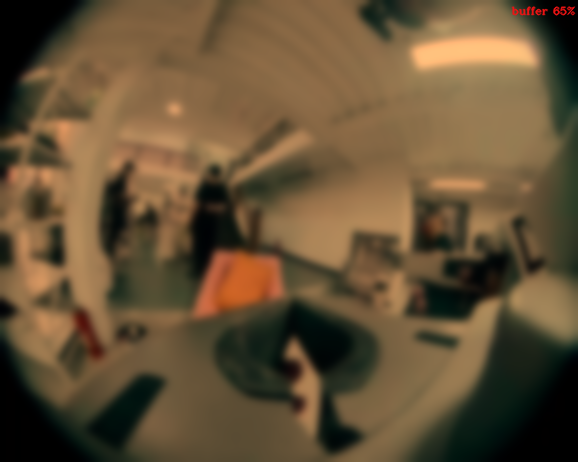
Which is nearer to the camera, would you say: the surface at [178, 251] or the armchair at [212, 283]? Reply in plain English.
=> Looks like the armchair at [212, 283].
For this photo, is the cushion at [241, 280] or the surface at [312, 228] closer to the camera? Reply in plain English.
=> The cushion at [241, 280], it seems.
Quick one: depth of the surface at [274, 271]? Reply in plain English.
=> Around 4.0 ft.
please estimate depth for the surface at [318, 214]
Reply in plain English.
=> It's 11.5 ft away.
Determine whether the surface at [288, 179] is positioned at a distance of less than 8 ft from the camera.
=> no
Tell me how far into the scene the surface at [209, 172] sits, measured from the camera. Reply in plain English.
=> Roughly 5.7 ft from the viewpoint.
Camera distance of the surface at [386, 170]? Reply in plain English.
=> It's roughly 7.4 ft from the lens.
